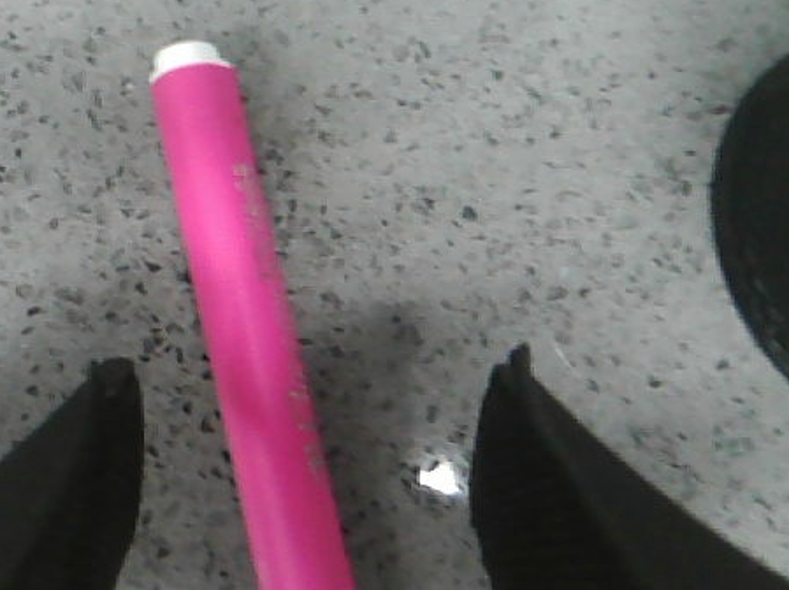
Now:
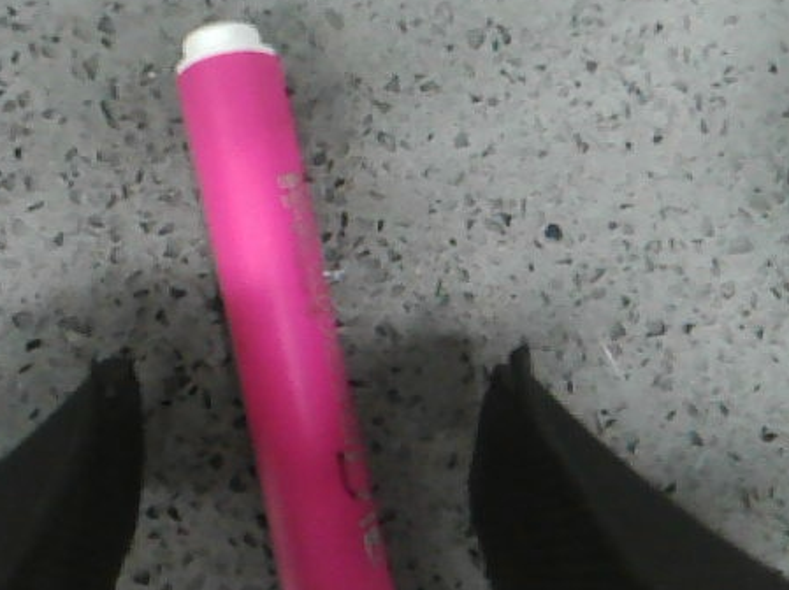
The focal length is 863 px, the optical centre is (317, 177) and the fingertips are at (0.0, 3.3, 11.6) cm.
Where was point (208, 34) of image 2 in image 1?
[175, 51]
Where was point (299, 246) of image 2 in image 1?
[252, 224]
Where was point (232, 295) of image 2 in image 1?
[200, 271]
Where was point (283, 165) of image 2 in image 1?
[240, 160]
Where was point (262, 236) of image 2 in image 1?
[221, 215]
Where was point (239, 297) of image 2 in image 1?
[206, 273]
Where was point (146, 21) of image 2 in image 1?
[124, 42]
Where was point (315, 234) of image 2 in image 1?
[268, 217]
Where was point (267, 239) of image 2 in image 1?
[226, 218]
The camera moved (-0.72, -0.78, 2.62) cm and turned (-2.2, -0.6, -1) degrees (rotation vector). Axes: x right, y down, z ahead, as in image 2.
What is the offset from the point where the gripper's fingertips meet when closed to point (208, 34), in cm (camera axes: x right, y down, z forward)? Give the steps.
In image 1: (175, 51)
Lens distortion: small
With the camera's turn undone = (175, 51) rotated by (2.2, 0.6, 1) degrees = (186, 15)
Shift in x = 186 - 208 = -22 px
Pixels from centre = 186 - 317 = -131 px
Depth = (focal length * move right - pixels from centre * move ahead) / shift = (863 * (-0.72) - (-131) * 2.62) / (-22) = (-621.36 - (-343.22)) / (-22) = -278.14 / (-22) = 12.6 cm
Right of the camera = (x - centre x) * depth / focal length = (208 - 317) * 12.6 / 863 = -1.6 cm
Down from the camera = (y - centre y) * depth / focal length = (34 - 177) * 12.6 / 863 = -2.1 cm
From the fingertips = (right, down, depth) - fingertips = (-1.6, -2.1, 12.6) - (0.0, 3.3, 11.6) = (-1.6, -5.4, 1.0) cm
Would the fingertips close on that exact spot? no
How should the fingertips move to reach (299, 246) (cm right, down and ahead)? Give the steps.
In image 1: (252, 224)
Lens distortion: small
With the camera's turn undone = (252, 224) rotated by (2.2, 0.6, 1) degrees = (261, 190)
Shift in y = 190 - 246 = -56 px
Pixels from centre = 190 - 177 = 13 px
Depth = (focal length * move down - pixels from centre * move ahead) / shift = (863 * (-0.78) - 13 * 2.62) / (-56) = (-673.14 - 34.06) / (-56) = -707.2 / (-56) = 12.6 cm
Right of the camera = (x - centre x) * depth / focal length = (299 - 317) * 12.6 / 863 = -0.3 cm
Down from the camera = (y - centre y) * depth / focal length = (246 - 177) * 12.6 / 863 = 1.0 cm
From the fingertips = (right, down, depth) - fingertips = (-0.3, 1.0, 12.6) - (0.0, 3.3, 11.6) = (-0.3, -2.3, 1.0) cm
Would the fingertips close on that exact spot? no
